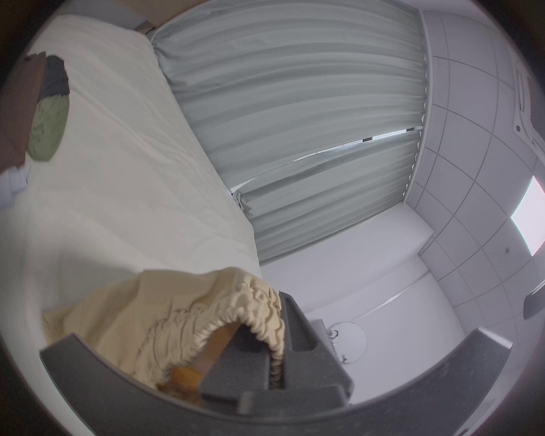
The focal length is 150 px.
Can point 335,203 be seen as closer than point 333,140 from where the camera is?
No

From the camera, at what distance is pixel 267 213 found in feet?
5.431

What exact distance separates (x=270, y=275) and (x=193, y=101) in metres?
2.229

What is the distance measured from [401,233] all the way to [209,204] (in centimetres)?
269.0

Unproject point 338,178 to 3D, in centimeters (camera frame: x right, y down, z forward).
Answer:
(70.5, -42.7, 146.4)

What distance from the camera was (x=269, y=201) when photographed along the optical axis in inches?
59.15

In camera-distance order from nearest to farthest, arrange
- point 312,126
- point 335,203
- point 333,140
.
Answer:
point 312,126
point 333,140
point 335,203

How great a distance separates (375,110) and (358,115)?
227mm

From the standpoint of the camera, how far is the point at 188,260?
1.448 feet

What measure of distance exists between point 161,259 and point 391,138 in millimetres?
2216

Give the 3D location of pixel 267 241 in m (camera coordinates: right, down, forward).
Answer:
(-0.064, 0.305, 1.916)

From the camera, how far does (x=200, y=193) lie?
728mm

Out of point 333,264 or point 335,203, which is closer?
point 335,203

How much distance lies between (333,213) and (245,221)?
1.131 m

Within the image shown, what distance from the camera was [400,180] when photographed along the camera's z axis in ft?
5.721

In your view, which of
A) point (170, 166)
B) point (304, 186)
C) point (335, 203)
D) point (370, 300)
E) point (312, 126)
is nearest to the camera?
point (170, 166)

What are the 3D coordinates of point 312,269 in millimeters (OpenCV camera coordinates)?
(591, 751, 2058)

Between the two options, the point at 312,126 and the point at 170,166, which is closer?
the point at 170,166

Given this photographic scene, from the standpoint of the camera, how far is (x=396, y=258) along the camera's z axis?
5.719 feet

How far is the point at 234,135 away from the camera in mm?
1018

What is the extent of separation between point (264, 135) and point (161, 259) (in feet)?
3.561

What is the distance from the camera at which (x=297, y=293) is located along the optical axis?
195.9cm

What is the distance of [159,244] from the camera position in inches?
13.71
